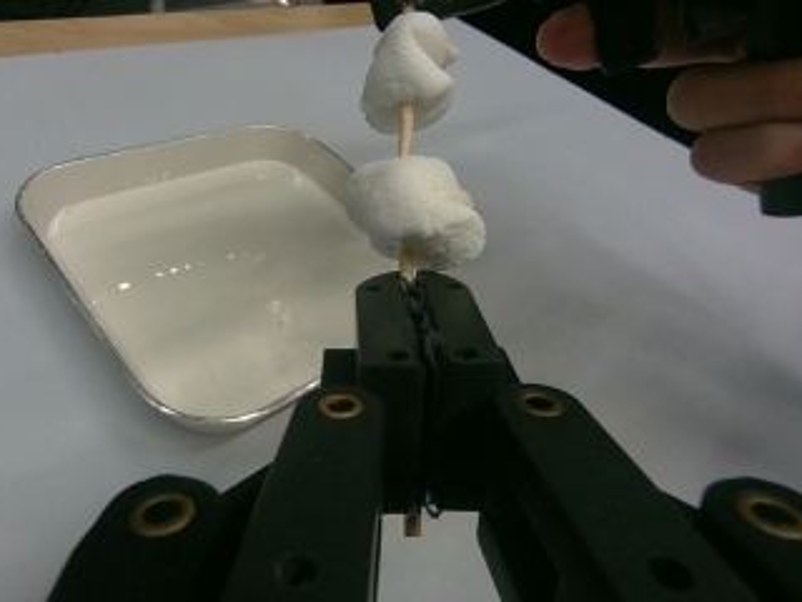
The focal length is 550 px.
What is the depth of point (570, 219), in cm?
33.3
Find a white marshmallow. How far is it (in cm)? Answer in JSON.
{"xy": [409, 81], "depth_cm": 14.4}
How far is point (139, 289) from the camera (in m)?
0.218
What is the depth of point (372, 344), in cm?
8.4
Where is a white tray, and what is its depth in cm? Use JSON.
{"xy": [206, 247], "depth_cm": 24.3}
